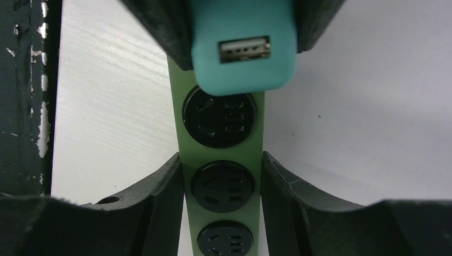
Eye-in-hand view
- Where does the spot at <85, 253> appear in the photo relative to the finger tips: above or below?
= below
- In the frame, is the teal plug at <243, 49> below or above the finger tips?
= above
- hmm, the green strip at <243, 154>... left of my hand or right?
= right
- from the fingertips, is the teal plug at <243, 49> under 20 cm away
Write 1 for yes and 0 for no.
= 1
